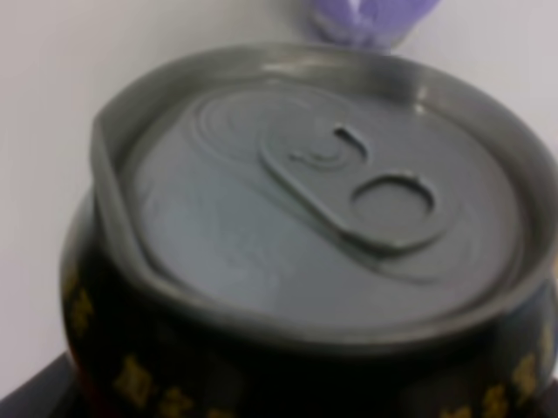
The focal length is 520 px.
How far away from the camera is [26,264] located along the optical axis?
29.1 cm

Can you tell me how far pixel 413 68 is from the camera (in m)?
0.30

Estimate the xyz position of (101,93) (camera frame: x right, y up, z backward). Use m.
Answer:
(-0.097, 0.066, -0.294)

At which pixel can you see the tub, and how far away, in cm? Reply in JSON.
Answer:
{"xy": [370, 16], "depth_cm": 23.8}

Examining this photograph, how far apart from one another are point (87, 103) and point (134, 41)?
43mm

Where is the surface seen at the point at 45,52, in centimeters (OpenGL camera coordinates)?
(-12.8, 8.9, -29.5)

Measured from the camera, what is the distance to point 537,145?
297 mm

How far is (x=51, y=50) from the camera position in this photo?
29.5 cm

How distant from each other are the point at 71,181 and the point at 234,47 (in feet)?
0.38

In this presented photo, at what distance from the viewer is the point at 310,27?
295 mm

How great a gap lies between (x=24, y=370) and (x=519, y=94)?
0.31 meters

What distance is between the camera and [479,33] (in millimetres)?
296

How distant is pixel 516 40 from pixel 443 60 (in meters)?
0.04

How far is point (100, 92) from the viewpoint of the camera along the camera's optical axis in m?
0.29

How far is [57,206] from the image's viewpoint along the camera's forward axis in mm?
292
